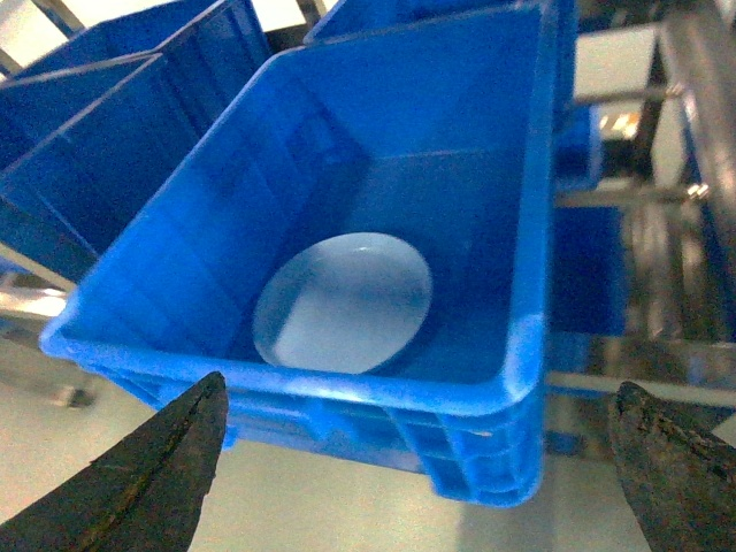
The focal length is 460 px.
The blue tray at 343,301 and the point at 200,200 are seventeen centimetres apart.
The point at 165,224 appears at a camera distance of forty-one centimetres.
Between the blue tray at 343,301 and the point at 635,389, the one closer to the camera is the point at 635,389.
Comparing the point at 523,281 with the point at 200,200, the nearer to the camera is the point at 523,281.
The camera is separated from the point at 161,262 by forty-one centimetres.
